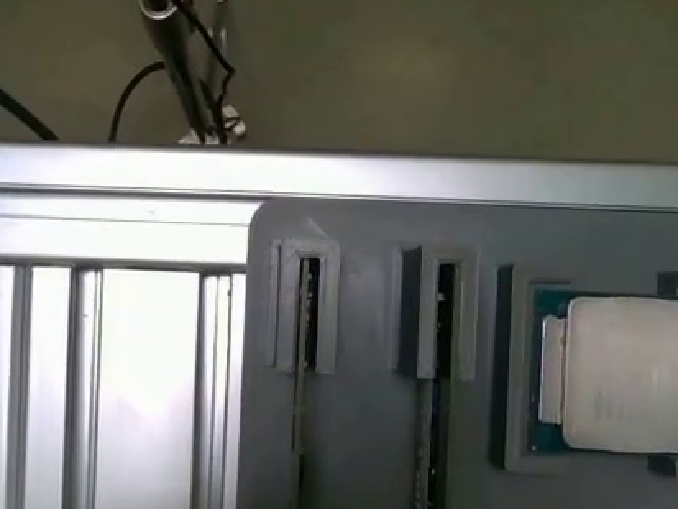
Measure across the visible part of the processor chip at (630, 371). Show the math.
Real span ≈ 4.3 cm
Edge pixels: (627, 454), (634, 297)
Span in the image = sqrt((634 - 627)^2 + (454 - 297)^2) = 157 px
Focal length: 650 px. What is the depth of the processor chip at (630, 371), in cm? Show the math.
Distance = focal length * real span / span in the image = 650 * 4.3 / 157 = 17.8 cm
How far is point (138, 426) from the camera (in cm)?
20.1
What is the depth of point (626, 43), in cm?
104.2
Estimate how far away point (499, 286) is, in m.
0.19
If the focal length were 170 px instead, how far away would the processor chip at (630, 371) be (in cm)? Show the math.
Distance = focal length * real span / span in the image = 170 * 4.3 / 157 = 4.7 cm
